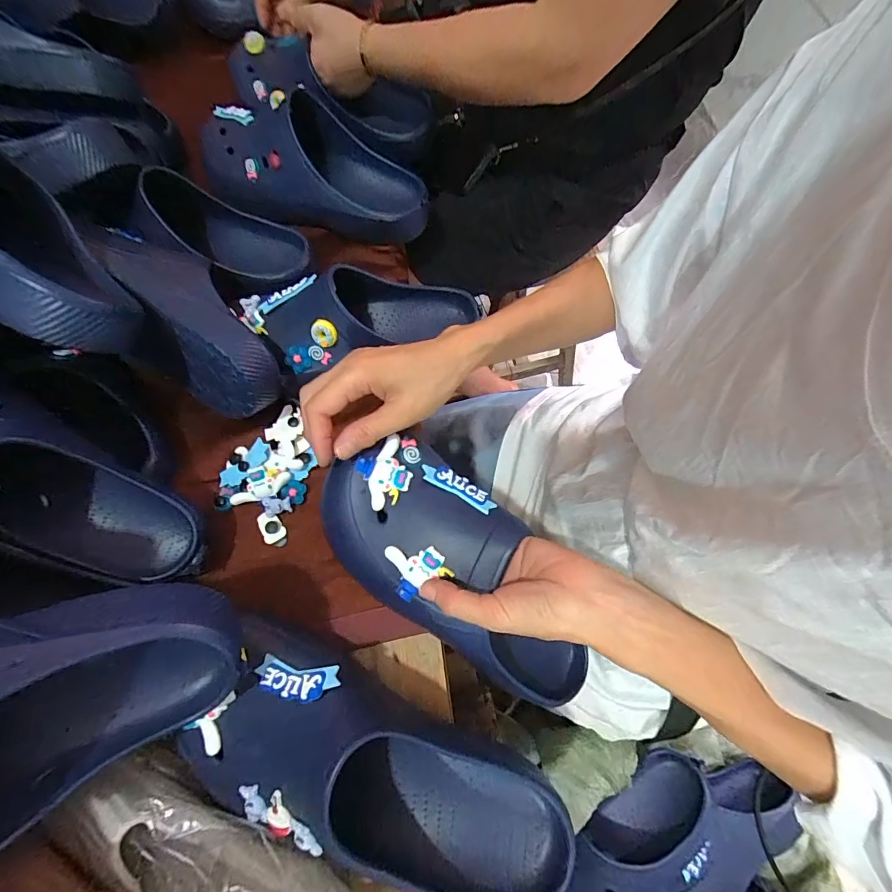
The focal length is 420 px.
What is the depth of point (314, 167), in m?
0.456
